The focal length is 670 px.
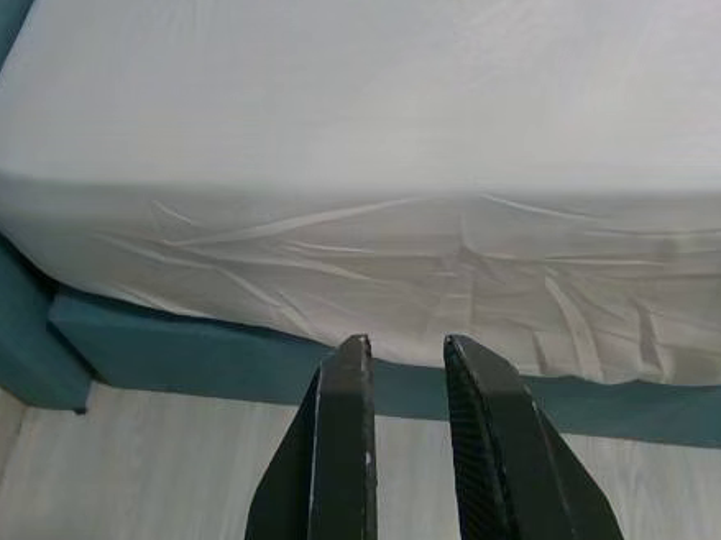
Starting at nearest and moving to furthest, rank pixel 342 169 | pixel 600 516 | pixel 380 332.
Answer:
pixel 600 516
pixel 342 169
pixel 380 332

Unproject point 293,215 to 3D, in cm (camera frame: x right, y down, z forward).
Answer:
(-5.2, -4.2, 51.2)

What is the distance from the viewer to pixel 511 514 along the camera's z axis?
0.071m

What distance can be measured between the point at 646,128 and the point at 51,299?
1.984 feet

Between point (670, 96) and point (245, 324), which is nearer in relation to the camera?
point (670, 96)

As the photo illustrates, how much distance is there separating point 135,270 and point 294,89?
0.214 meters

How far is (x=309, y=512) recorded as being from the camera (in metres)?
0.070

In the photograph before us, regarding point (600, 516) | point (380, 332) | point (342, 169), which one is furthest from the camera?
point (380, 332)

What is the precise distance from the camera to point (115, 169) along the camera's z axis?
0.523m

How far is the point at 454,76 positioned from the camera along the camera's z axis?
0.536 metres

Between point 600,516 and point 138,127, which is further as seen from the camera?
point 138,127

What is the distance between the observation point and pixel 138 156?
52.6cm

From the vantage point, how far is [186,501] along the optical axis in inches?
30.82

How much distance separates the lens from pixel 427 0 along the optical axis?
0.589 meters

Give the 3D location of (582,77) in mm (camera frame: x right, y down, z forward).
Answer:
(174, -150, 522)

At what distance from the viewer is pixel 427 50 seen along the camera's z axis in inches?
21.87

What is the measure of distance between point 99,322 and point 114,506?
249mm

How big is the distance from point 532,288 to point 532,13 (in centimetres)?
23.4

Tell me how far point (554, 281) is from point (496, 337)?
0.095 metres

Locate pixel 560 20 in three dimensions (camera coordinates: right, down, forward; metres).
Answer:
(0.168, -0.209, 0.559)

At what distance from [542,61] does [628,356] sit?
26.6cm

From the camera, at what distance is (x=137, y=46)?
1.935 ft

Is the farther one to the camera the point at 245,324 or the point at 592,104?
the point at 245,324
